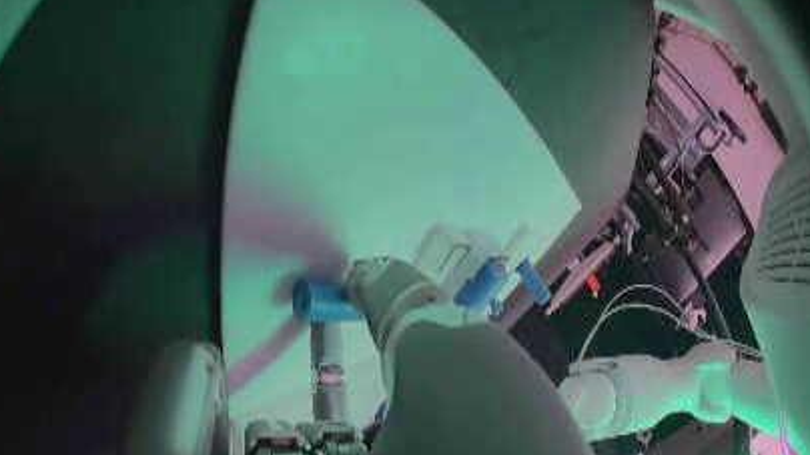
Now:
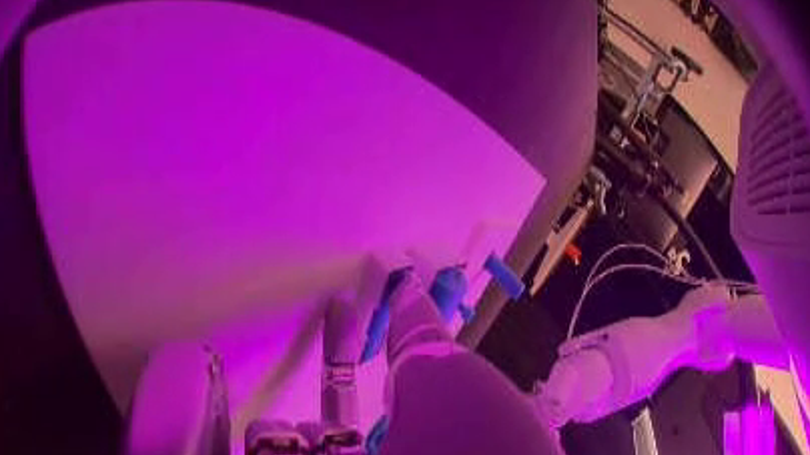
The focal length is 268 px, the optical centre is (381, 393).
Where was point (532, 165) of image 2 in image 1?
[571, 186]
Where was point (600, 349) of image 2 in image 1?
[608, 376]
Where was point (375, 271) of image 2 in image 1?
[440, 240]
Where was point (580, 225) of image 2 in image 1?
[604, 259]
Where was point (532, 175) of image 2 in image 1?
[569, 196]
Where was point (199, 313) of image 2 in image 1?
[306, 223]
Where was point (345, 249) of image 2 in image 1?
[422, 213]
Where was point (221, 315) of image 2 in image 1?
[321, 232]
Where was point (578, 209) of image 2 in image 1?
[605, 243]
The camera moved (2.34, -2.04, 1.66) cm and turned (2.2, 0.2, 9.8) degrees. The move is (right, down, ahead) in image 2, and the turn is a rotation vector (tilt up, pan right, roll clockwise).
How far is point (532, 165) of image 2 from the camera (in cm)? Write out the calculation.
Same point in image 1: (571, 186)
Lens distortion: too large to triangulate
Estimated depth ≈ 19.7 cm
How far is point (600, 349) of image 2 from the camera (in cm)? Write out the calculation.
Same point in image 1: (608, 376)
Lens distortion: too large to triangulate
Estimated depth ≈ 34.5 cm
